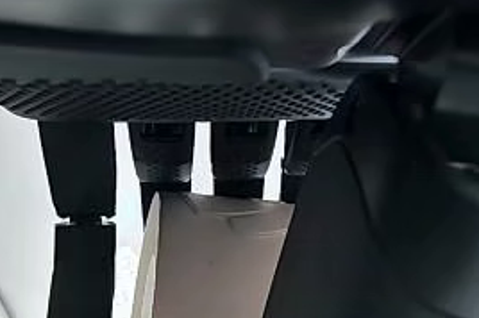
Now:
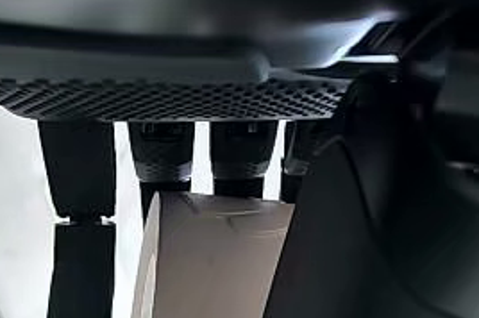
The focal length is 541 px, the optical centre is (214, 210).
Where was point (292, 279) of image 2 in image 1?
on the gripper
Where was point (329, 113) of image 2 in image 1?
on the gripper
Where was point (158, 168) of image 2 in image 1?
on the gripper
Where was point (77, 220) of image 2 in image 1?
on the gripper
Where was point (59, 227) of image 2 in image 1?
on the gripper
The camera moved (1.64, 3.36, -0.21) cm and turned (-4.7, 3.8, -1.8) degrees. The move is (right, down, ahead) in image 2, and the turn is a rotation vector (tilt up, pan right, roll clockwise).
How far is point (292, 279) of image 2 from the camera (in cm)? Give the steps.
Match in image 1: it moves with the camera, so can't triangulate
Depth ≈ 7.5 cm
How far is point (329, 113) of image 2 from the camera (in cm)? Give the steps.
Match in image 1: it moves with the camera, so can't triangulate
Depth ≈ 10.2 cm
